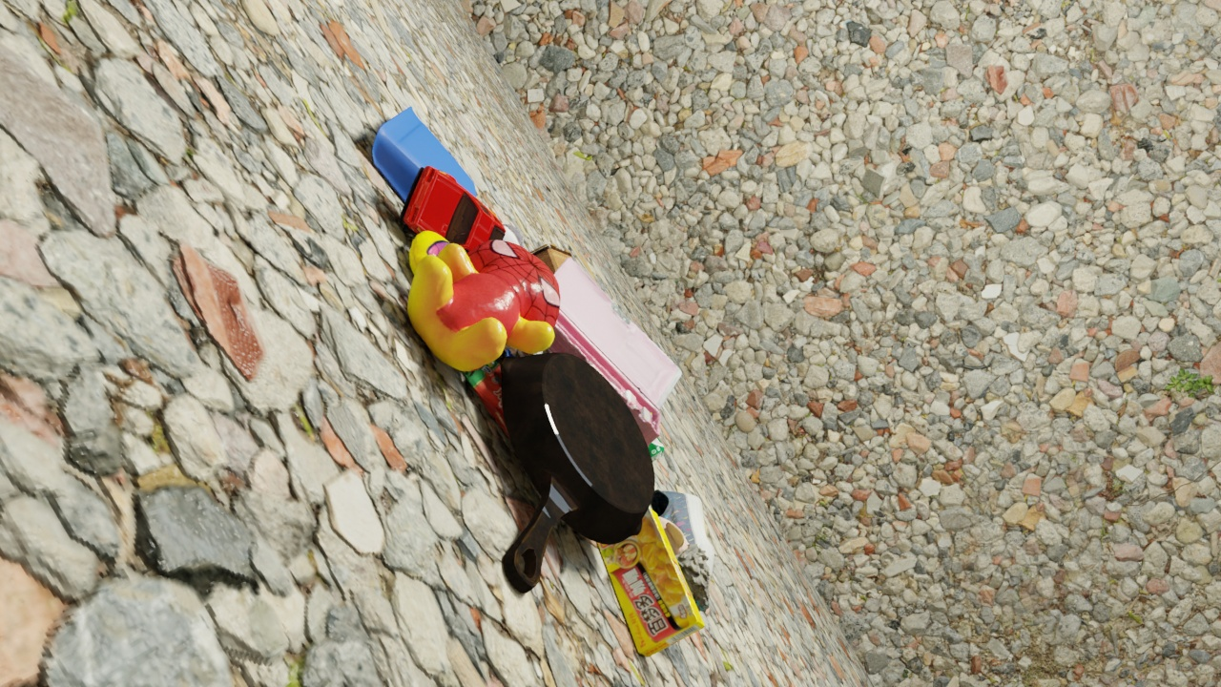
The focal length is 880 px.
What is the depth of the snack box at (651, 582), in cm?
98.8
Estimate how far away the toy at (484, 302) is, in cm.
92.4
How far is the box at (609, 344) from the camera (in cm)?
113.7
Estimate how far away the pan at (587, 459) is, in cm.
89.2
